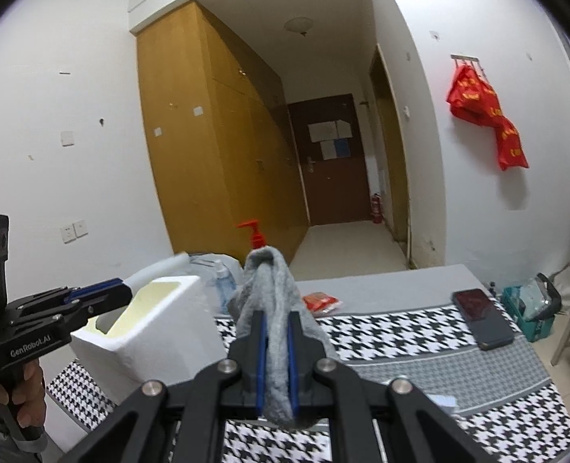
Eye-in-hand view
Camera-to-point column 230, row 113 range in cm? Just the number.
165.0

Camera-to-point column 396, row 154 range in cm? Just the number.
246.6

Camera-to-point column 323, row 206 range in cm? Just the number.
398.0

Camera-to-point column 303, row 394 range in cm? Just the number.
6.1

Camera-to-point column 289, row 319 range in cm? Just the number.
10.0

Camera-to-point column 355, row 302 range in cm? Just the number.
47.5

